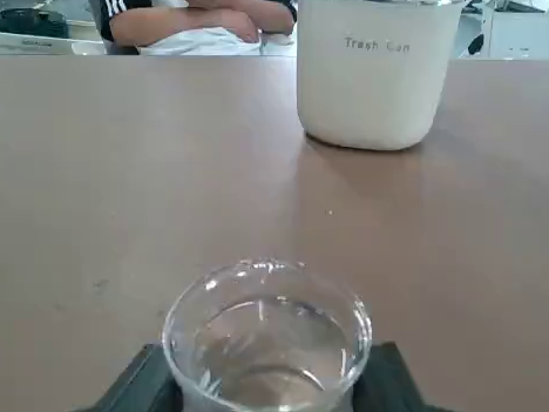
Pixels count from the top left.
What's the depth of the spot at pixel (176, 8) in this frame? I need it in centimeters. 116.0
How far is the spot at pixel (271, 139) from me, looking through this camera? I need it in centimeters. 41.0
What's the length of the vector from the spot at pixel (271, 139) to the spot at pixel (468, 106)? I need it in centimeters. 24.3
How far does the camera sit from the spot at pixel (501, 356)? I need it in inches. 8.1
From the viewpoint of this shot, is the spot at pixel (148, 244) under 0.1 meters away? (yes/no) no
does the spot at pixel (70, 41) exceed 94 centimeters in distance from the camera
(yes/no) yes
